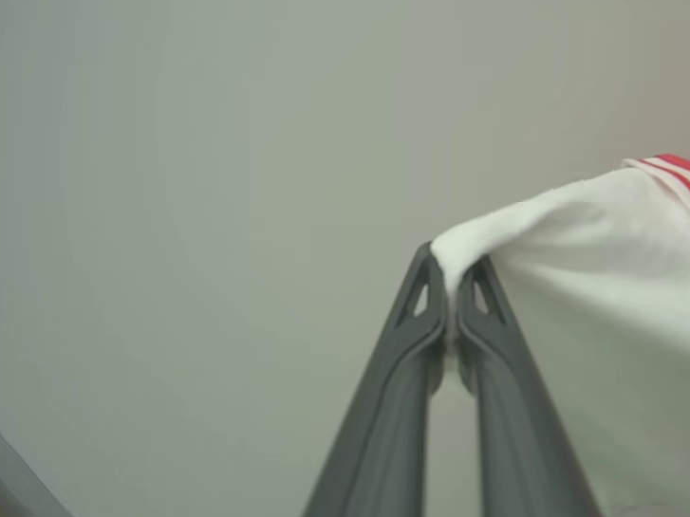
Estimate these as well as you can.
Which one is more in the foreground, the spot at (x=160, y=516) or the pale wall at (x=204, y=89)? -> pale wall at (x=204, y=89)
Find the distance between the spot at (x=356, y=54) and the camera. Answer in cm. Round it. Digits only. -> 26
Distance of the spot at (x=83, y=350) from the lens? Answer in cm. Round it. Digits only. -> 35
Does the camera see the spot at (x=146, y=279) from a shorter distance than the spot at (x=651, y=38)? -> nope
What's the depth to the spot at (x=287, y=38)? Answer in cm. Round it. Digits only. -> 27
